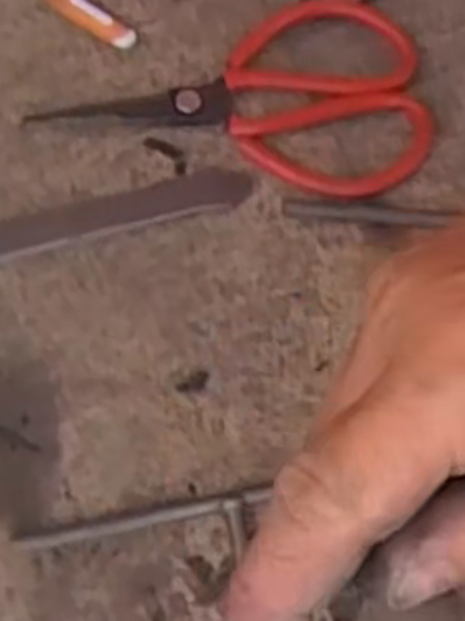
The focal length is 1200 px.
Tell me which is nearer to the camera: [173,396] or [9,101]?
[173,396]

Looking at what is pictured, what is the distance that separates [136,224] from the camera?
0.551 metres

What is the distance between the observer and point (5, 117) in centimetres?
56.9

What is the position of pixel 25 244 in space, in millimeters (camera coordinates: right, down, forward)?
(-94, -30, 544)

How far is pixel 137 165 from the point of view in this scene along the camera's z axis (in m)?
0.566

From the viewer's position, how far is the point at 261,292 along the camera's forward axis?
540 millimetres

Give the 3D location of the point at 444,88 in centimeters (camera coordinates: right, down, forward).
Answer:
(10.5, -11.0, 58.9)

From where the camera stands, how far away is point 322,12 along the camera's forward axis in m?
0.589

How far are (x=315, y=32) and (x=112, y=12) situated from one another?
0.335ft

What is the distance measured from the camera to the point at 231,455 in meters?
0.508

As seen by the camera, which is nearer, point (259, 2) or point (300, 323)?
point (300, 323)

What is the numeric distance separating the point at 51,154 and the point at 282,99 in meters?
0.114

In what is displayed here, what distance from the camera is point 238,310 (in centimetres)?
53.4

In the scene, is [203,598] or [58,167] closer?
[203,598]

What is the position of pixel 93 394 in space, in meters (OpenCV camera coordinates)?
(-0.060, 0.036, 0.518)

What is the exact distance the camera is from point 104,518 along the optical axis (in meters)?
0.495

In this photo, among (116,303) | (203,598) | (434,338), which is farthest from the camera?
(116,303)

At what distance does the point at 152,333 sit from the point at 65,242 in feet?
0.198

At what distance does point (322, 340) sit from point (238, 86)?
0.136 metres

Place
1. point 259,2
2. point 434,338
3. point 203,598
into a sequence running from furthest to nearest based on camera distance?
point 259,2 → point 203,598 → point 434,338

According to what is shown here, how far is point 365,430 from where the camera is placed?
222 millimetres

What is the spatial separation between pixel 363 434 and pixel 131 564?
0.945 feet

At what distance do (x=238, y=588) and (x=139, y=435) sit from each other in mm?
287
